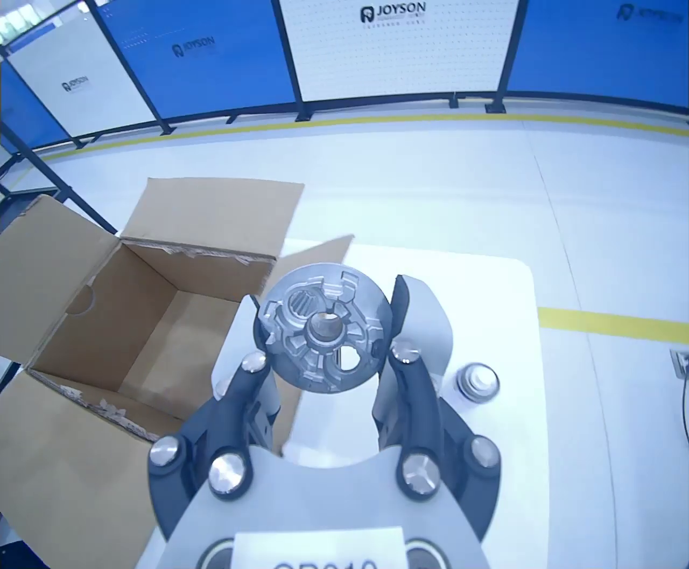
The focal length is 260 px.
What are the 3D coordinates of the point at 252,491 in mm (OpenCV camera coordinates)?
(-19, 46, 56)

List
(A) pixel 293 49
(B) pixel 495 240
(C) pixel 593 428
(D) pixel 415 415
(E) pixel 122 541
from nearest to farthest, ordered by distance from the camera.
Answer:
(D) pixel 415 415 < (E) pixel 122 541 < (C) pixel 593 428 < (B) pixel 495 240 < (A) pixel 293 49

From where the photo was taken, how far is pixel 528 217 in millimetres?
1249

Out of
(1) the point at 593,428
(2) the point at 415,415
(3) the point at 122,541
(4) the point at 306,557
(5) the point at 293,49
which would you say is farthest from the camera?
(5) the point at 293,49

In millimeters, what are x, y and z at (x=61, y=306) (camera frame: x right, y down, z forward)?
(-406, 36, 354)

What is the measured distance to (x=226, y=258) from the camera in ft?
1.202

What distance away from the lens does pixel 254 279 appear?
399 mm

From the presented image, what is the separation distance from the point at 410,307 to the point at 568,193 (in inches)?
69.11

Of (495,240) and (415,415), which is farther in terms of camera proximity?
(495,240)

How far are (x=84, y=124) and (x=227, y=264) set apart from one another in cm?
358.5

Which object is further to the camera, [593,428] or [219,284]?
[593,428]

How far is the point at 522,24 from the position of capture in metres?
1.427

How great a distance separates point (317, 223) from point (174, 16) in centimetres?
186.2

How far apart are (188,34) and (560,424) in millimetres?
2986

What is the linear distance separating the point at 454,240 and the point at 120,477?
4.276 feet

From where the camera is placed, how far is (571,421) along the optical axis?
2.484 ft

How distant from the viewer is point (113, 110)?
2.254 m

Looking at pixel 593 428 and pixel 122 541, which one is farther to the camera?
pixel 593 428

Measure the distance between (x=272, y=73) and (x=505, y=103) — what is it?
69.70 inches

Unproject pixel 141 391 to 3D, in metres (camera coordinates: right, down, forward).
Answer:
(-0.335, 0.184, 0.426)

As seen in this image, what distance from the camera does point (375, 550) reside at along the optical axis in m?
0.047

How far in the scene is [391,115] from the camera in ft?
6.459

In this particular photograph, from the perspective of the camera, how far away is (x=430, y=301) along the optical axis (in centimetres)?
10.1
